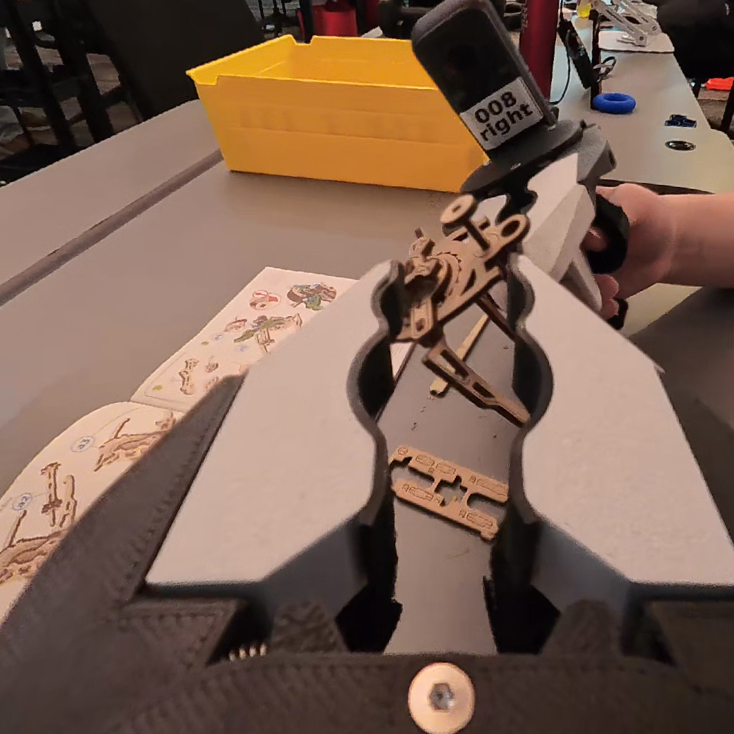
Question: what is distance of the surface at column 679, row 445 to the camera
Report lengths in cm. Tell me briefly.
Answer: Roughly 7.5 centimeters.

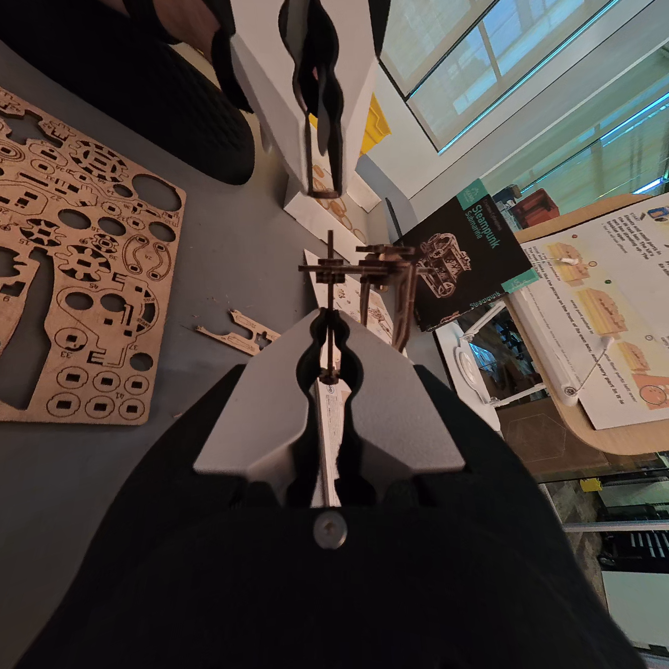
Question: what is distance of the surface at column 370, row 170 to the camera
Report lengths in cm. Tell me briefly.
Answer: Roughly 65.3 centimeters.

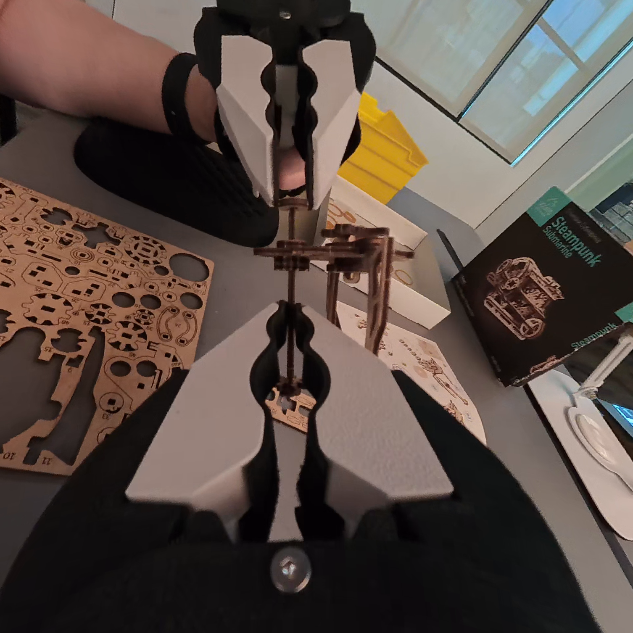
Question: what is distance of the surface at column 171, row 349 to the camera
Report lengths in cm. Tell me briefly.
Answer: Roughly 20.5 centimeters.

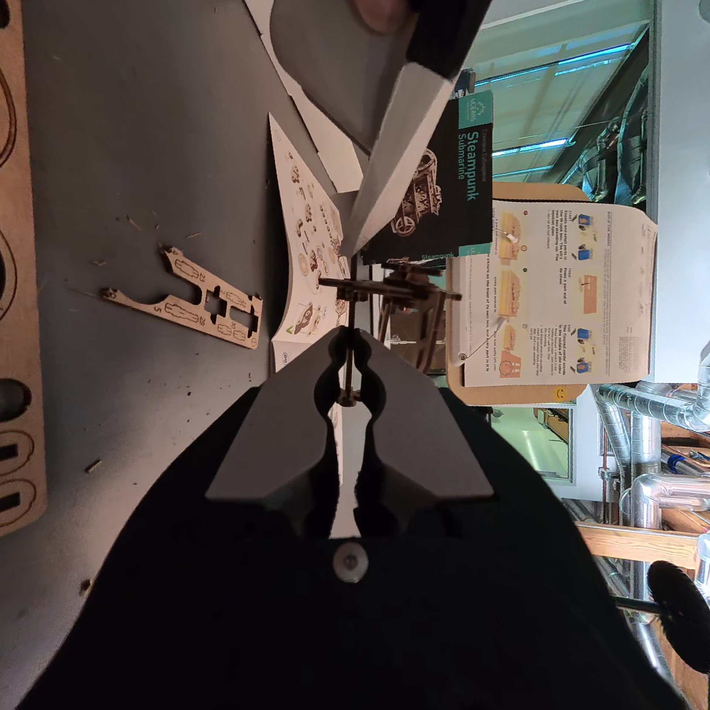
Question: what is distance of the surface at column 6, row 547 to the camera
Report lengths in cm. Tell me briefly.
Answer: Roughly 7.5 centimeters.

